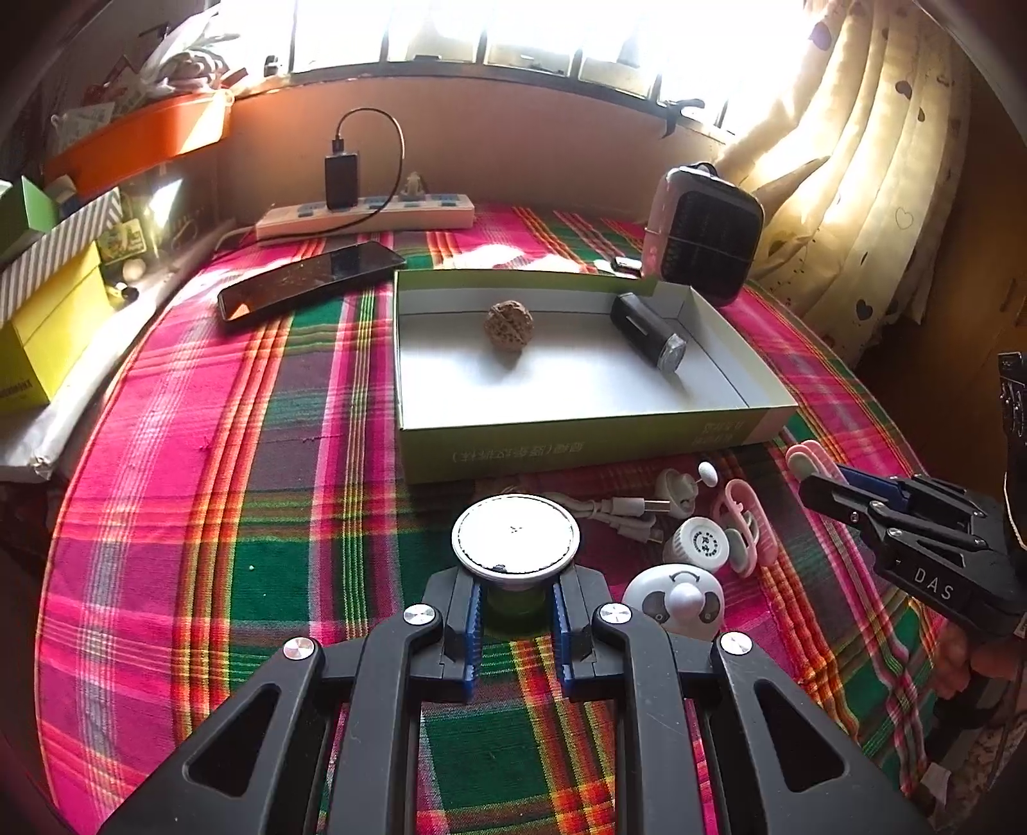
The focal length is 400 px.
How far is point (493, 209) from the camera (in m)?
0.485
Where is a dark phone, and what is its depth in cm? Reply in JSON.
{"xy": [305, 282], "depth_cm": 26.4}
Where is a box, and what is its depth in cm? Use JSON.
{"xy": [579, 398], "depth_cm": 22.9}
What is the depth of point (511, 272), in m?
0.258
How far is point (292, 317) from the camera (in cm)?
24.8
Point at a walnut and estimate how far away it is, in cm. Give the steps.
Pixel: (508, 323)
Edge pixels: (509, 300), (509, 351)
Size in pixels = 351 - 300 = 51 px
Real size: about 3.1 cm
Distance = focal length * real size / size in pixels = 400 * 3.1 / 51 = 24.3 cm
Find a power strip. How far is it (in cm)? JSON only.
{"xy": [433, 210], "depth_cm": 38.1}
